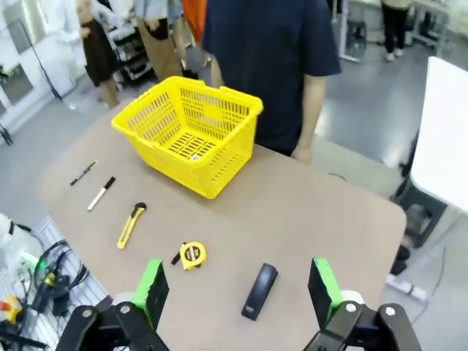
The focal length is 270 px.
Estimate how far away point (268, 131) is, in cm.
91.3
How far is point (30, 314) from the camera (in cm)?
65.9
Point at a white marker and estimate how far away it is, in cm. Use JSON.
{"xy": [101, 194], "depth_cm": 76.3}
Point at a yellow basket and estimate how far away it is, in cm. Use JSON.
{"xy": [189, 134], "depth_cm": 87.1}
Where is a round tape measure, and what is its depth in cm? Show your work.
Position in the image: (193, 254)
Edge pixels: (179, 259), (205, 250)
Size in the image = √((205 - 179)² + (259 - 250)²) = 28 px
Real size ≈ 6.3 cm
Distance from the camera = focal length · real size / size in the image = 270 · 6.3 / 28 = 60.8 cm
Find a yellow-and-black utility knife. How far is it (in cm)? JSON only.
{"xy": [131, 226], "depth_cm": 67.0}
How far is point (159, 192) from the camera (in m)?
0.739
